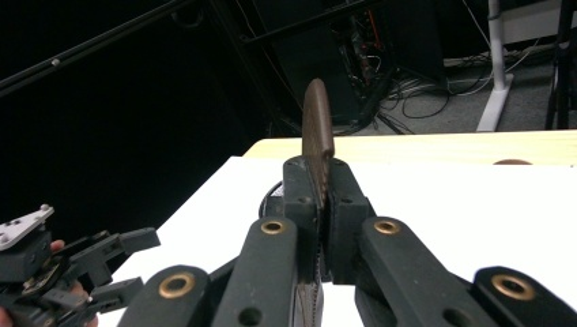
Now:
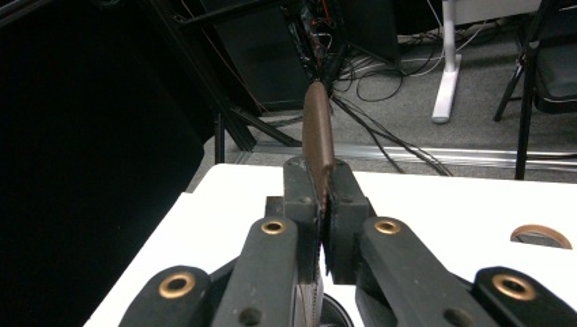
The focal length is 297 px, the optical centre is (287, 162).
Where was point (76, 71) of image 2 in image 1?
[161, 77]
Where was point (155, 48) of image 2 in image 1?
[222, 63]
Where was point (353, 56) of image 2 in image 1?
[401, 78]
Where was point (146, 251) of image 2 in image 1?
[200, 193]
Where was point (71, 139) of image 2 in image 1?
[150, 130]
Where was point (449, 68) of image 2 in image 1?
[498, 87]
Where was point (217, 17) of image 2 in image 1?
[275, 35]
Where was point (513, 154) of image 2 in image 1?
hidden
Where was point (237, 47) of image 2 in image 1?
[291, 64]
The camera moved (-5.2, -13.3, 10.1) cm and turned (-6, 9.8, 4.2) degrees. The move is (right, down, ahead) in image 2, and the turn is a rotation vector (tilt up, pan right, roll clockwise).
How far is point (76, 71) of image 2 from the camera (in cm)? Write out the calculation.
Same point in image 1: (161, 77)
Lens distortion: small
Corrected for the turn = (161, 77) rotated by (6, -9.8, -4.2) degrees = (81, 45)
Shift in y = 45 - 71 = -26 px
Pixels from centre = 45 - 162 = -117 px
Depth = (focal length × move down - pixels from centre × move ahead) / shift = (297 × (-13.3) - (-117) × 10.1) / (-26) = (-3950.1 - (-1181.7)) / (-26) = -2768.4 / (-26) = 106.5 cm
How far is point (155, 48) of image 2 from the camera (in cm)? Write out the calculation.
Same point in image 1: (222, 63)
Lens distortion: small
Corrected for the turn = (222, 63) rotated by (6, -9.8, -4.2) degrees = (153, 28)
Shift in y = 28 - 48 = -20 px
Pixels from centre = 28 - 162 = -134 px
Depth = (focal length × move down - pixels from centre × move ahead) / shift = (297 × (-13.3) - (-134) × 10.1) / (-20) = (-3950.1 - (-1353.4)) / (-20) = -2596.7 / (-20) = 129.8 cm
